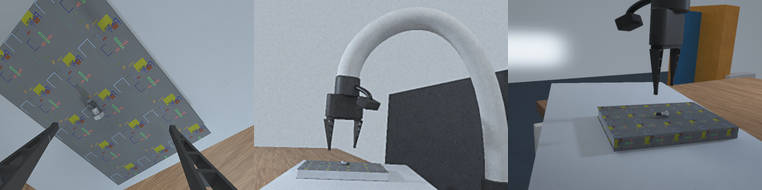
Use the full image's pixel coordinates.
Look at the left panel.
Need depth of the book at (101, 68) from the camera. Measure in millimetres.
Maybe 173 millimetres.
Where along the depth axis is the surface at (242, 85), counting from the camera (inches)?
The depth is 7.9 inches.
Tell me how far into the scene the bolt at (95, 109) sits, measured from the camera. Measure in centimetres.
The camera is 18.3 centimetres from the bolt at (95, 109).
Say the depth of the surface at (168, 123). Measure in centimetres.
Maybe 20.0 centimetres.
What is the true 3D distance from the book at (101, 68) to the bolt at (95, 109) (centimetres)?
approx 4.8 centimetres
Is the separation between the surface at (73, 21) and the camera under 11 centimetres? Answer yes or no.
No
